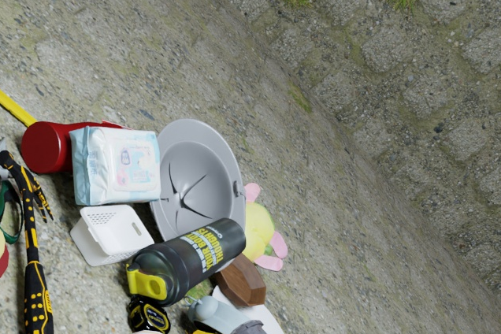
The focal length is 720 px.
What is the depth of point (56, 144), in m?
1.094
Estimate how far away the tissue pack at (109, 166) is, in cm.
109.3
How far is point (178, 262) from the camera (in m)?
1.063
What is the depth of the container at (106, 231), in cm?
107.5
